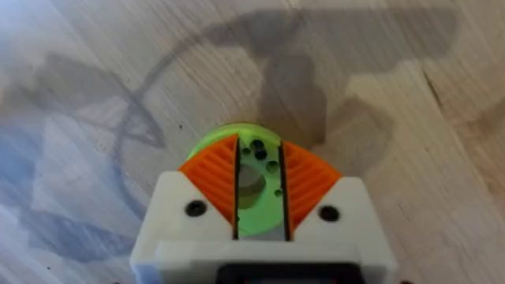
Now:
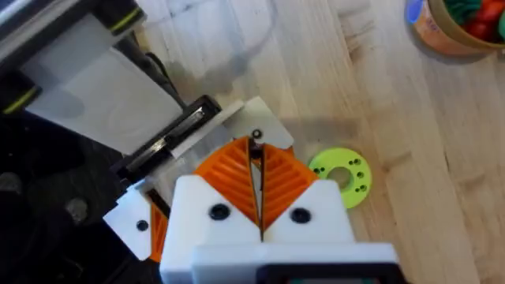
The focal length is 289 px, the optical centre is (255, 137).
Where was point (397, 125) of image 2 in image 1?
[313, 48]
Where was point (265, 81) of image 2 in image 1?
[36, 50]
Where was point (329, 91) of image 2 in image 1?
[157, 26]
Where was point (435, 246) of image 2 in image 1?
[443, 236]
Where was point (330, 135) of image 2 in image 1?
[195, 110]
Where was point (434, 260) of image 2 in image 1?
[445, 257]
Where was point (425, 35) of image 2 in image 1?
out of view
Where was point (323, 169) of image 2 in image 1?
hidden
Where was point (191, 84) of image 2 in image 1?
out of view
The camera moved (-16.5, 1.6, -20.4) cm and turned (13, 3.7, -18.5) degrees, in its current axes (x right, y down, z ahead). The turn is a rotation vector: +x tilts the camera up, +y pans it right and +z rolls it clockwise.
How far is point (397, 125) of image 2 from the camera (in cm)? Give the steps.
Same point in image 1: (313, 48)
Lens distortion: small
Without the rotation = (313, 48) rotated by (-13, -3.7, 18.5) degrees = (306, 134)
Parallax in x = 306 - 397 = -91 px
Pixels from centre = 306 - 255 = 51 px
Depth = (focal length * move right - pixels from centre * move ahead) / parallax = (289 * (-16.5) - 51 * (-20.4)) / (-91) = (-4768.5 - (-1040.4)) / (-91) = -3728.1 / (-91) = 41.0 cm
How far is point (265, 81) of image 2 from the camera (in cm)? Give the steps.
Same point in image 1: (36, 50)
Lens distortion: small
Without the rotation = (36, 50) rotated by (-13, -3.7, 18.5) degrees = (50, 49)
Parallax in x = 50 - 265 = -215 px
Pixels from centre = 50 - 255 = -205 px
Depth = (focal length * move right - pixels from centre * move ahead) / parallax = (289 * (-16.5) - (-205) * (-20.4)) / (-215) = (-4768.5 - 4182) / (-215) = -8950.5 / (-215) = 41.6 cm
